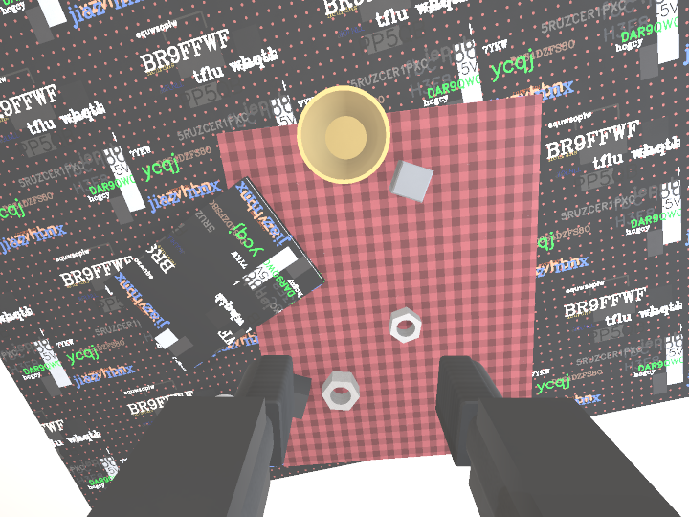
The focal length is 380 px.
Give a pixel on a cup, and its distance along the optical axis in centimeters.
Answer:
(344, 134), 37.1 centimeters

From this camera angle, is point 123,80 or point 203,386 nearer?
point 123,80

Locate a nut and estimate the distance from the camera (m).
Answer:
(408, 332), 0.427 m

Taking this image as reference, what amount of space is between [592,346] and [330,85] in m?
0.409

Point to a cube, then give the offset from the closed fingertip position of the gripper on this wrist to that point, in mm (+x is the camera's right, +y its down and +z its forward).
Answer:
(411,181), offset (56, -112, 237)

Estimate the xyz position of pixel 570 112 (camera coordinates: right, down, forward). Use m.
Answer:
(0.218, -0.141, 0.365)

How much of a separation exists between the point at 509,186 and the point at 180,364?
1.361 feet

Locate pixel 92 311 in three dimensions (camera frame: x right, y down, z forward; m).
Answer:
(-0.292, 0.061, 0.438)

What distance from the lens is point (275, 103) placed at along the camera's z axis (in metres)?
0.368

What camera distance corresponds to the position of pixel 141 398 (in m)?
0.472

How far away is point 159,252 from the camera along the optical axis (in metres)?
0.403

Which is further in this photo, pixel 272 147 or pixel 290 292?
pixel 290 292

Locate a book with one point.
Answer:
(216, 276)

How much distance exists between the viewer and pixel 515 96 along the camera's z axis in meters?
0.362

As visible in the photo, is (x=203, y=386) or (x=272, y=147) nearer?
(x=272, y=147)

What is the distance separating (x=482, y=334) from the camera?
1.431 feet

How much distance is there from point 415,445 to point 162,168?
0.443m

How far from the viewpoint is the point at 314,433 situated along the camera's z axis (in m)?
0.482

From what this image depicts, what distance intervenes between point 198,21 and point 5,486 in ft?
7.287

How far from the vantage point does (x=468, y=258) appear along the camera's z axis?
1.343ft

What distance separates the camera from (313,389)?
0.462 metres
